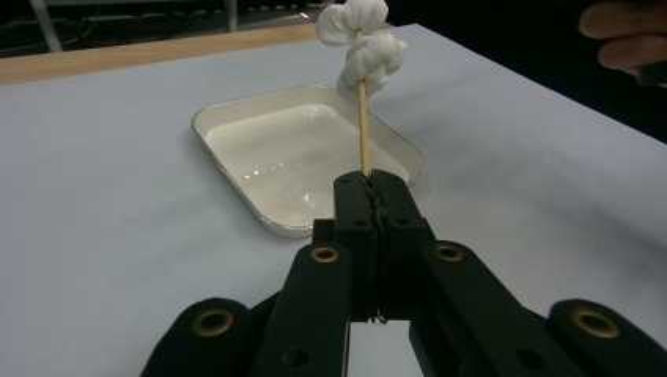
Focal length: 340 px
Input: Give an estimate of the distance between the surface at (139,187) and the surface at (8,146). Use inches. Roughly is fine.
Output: 4
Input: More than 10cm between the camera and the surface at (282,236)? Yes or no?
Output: yes
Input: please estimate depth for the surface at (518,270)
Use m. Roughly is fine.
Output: 0.24
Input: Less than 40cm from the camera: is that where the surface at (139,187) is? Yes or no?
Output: yes
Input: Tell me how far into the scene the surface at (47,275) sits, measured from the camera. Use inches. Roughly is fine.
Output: 7
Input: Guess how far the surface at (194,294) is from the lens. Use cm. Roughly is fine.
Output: 19
